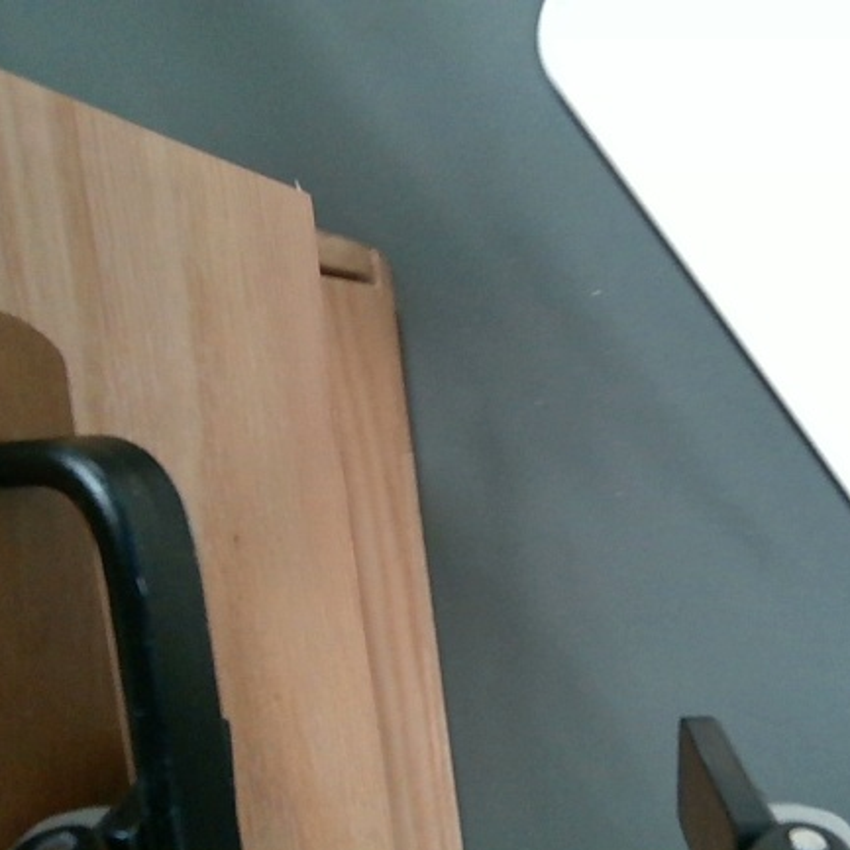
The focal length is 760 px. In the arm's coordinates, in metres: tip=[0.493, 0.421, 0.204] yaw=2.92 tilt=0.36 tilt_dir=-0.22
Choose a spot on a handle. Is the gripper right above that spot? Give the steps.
Handle: pixel (154, 611)
Where the gripper would land: (644, 524)
Error right in the image ≈ -0.024 m
Error up in the image ≈ 0.039 m, after correcting for the viewing angle (in raw pixels, the point is below the landing spot)
Image right, in the arm's axes = (cos(yaw), sin(yaw)) = (cos(2.92), sin(2.92)) = (-0.976, 0.220)
Image up, in the arm's axes = (-sin(yaw), cos(yaw)) = (-0.220, -0.976)
Move = error right * image right + error up * image up = -0.024 * (-0.976, 0.220) + 0.039 * (-0.220, -0.976) = (0.015, -0.043) m
New position = tip + move = (0.493, 0.421) + (0.015, -0.043) = (0.508, 0.378) m
Distance to move = sqrt(0.015^2 + (-0.043)^2) = 0.046 m
Lined up (within 0.02 m)? 0.046 >= 0.02, so no
